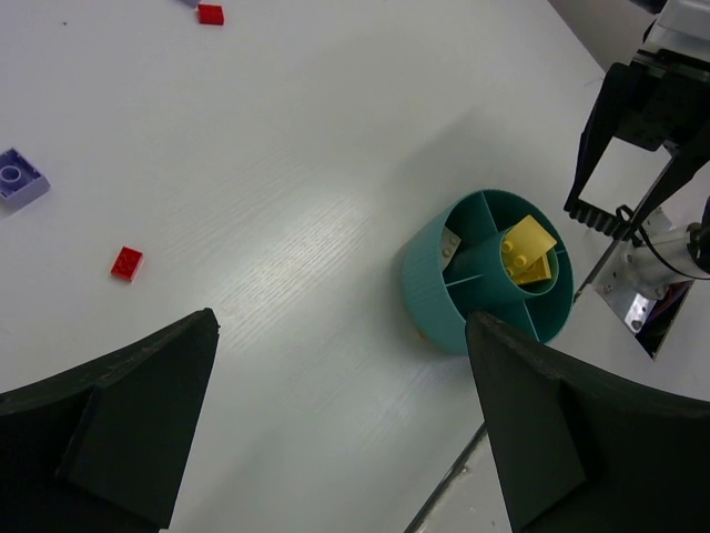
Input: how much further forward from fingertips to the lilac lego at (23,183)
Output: 0.184 m.
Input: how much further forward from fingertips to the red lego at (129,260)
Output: 0.149 m.
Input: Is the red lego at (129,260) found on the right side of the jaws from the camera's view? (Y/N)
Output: N.
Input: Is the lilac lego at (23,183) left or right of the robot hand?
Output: Left.
